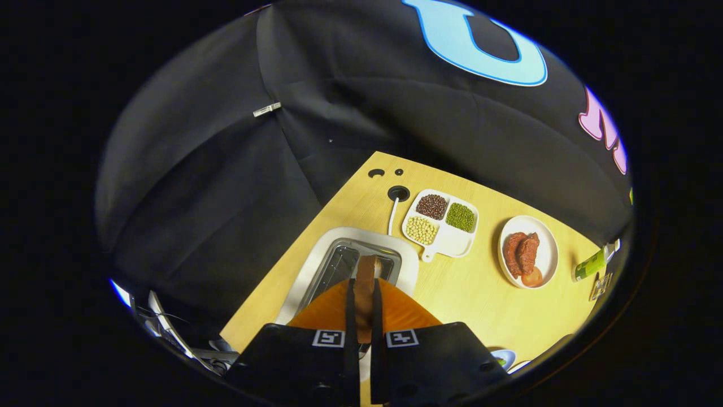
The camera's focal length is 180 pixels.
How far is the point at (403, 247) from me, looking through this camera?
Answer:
About 186mm from the camera.
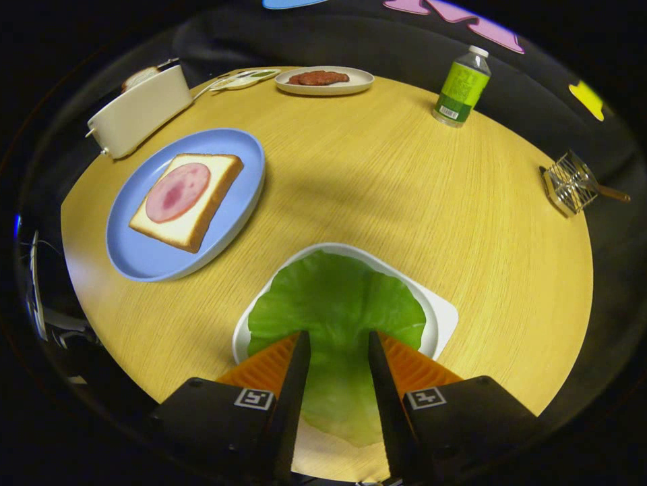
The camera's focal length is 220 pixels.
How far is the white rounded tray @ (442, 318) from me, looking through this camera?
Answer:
About 143mm from the camera.
